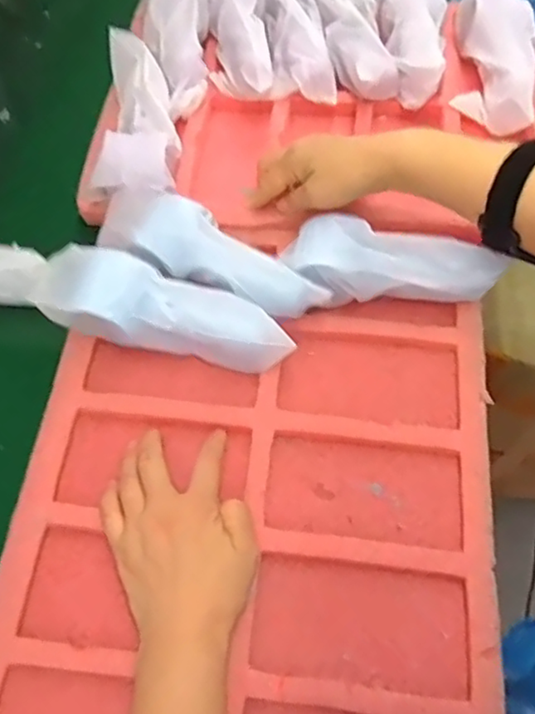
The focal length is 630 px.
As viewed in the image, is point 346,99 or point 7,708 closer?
point 7,708

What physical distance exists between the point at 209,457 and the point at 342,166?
0.807ft

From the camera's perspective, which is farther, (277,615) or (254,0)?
(254,0)

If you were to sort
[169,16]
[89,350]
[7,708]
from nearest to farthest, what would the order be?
1. [7,708]
2. [89,350]
3. [169,16]

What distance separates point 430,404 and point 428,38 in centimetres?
36.0

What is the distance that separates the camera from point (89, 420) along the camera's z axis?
47.8 centimetres

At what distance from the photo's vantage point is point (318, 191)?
0.506m

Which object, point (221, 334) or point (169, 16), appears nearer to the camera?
point (221, 334)

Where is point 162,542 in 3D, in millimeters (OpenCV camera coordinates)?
(-68, 121, 401)

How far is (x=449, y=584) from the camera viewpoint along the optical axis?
42.1 cm

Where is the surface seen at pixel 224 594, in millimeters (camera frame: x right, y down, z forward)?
(-27, 148, 385)

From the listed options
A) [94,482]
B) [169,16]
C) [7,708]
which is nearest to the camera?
[7,708]

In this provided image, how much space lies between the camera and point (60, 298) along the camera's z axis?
470 mm

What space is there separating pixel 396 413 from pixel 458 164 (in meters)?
0.188

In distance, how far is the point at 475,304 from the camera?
1.712 feet

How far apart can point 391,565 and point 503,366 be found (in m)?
0.425

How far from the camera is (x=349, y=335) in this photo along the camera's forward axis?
518 millimetres

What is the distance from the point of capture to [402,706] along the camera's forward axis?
37.5cm

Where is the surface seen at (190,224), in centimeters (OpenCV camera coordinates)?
(-6.2, -10.5, 50.3)

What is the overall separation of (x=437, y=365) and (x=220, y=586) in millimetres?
247

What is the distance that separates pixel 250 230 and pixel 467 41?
0.309 metres

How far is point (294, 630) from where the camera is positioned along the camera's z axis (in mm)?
402

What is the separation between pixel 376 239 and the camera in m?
0.499
